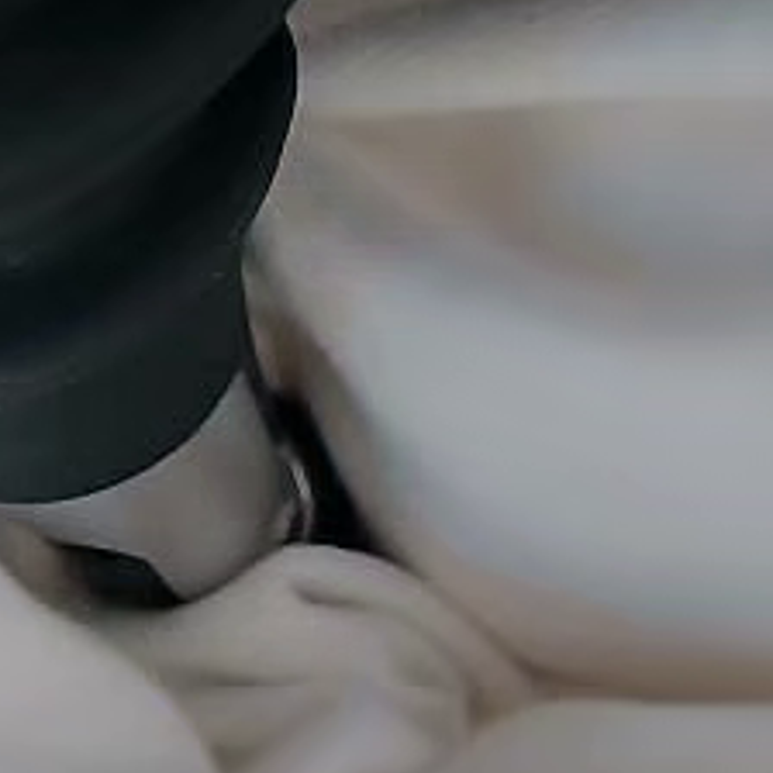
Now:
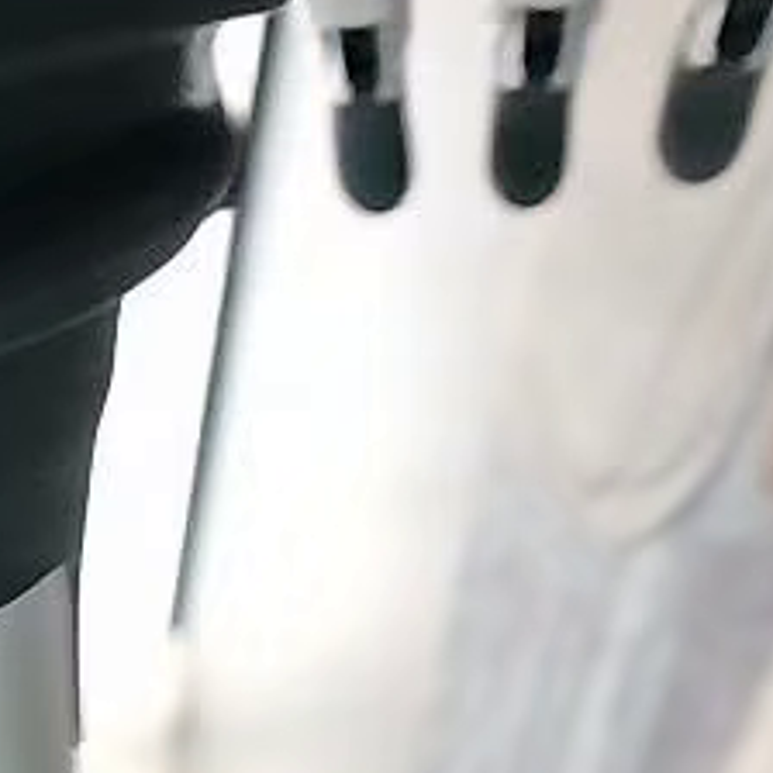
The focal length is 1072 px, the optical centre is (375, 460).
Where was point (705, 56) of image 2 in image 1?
moved
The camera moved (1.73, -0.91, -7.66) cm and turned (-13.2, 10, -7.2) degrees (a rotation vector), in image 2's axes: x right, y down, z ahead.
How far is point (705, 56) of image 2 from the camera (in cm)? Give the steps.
In image 1: it moved, so can't triangulate
Depth: about 15.8 cm
